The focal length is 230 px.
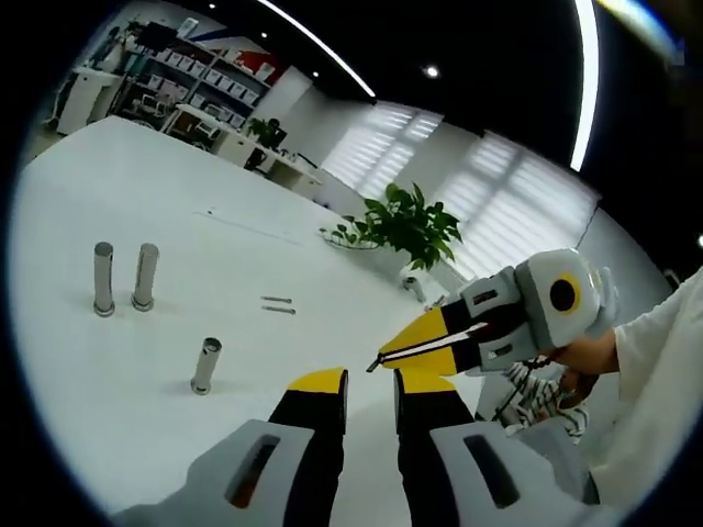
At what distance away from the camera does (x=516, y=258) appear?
204.3 centimetres

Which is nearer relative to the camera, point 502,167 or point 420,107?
point 502,167

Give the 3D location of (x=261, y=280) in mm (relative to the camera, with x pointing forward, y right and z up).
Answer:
(335, -164, -20)

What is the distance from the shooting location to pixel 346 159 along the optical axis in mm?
3745

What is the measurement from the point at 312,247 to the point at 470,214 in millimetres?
2276

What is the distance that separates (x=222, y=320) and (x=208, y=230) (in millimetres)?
204

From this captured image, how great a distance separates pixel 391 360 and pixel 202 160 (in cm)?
85.0

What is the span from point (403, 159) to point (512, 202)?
166.6cm

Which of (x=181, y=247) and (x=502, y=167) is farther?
(x=502, y=167)

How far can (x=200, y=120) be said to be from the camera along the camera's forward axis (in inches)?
108.96

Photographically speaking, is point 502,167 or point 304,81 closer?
point 502,167

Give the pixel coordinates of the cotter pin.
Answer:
[374, 365]

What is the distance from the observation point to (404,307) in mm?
716

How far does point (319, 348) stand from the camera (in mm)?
298

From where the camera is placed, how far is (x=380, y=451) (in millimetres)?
196

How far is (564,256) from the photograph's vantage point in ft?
0.39

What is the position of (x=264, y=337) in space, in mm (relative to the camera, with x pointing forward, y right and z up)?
(245, -121, -82)

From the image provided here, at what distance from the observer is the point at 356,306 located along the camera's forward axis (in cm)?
48.8
